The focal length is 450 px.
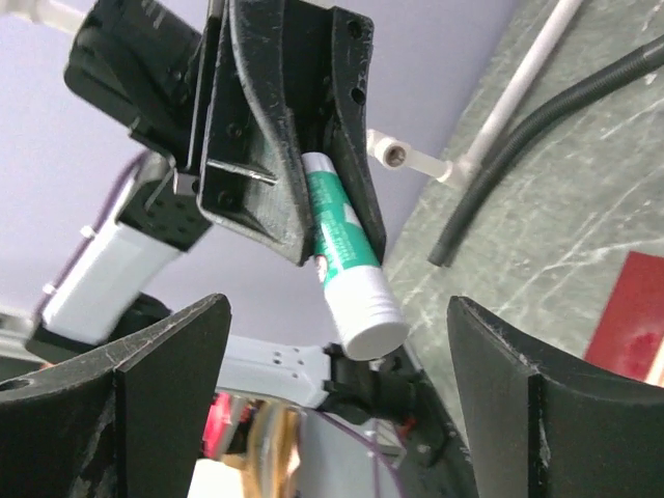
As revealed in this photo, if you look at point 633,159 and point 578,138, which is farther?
point 578,138

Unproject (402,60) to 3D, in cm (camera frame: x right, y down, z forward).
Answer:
(11.3, -30.2, 71.4)

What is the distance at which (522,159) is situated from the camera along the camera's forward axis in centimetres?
57.1

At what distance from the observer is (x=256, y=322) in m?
0.872

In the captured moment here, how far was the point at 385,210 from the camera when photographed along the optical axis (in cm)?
81.9

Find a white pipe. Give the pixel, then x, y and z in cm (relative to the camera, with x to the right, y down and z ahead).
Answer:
(514,91), at (24.6, -21.3, 59.3)

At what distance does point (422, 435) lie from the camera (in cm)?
57.5

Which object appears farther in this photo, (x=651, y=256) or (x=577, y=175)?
(x=577, y=175)

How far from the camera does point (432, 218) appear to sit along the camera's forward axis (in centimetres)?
73.5

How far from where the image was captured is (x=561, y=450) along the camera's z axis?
0.215 feet

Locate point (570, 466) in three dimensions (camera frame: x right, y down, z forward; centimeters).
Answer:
(3.5, 3.2, 6.4)

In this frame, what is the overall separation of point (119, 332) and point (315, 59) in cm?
38.7

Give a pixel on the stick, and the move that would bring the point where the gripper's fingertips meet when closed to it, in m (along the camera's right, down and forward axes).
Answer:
(349,254), offset (0.003, -0.016, -0.011)

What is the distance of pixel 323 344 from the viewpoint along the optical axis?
3.054 ft

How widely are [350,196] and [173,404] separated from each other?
9.3 centimetres

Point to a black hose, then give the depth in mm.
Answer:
(552, 115), 516 mm

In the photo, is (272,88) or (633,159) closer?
(272,88)

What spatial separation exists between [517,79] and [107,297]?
0.553 metres

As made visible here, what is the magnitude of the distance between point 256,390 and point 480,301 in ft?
0.975

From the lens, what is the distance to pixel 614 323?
385mm
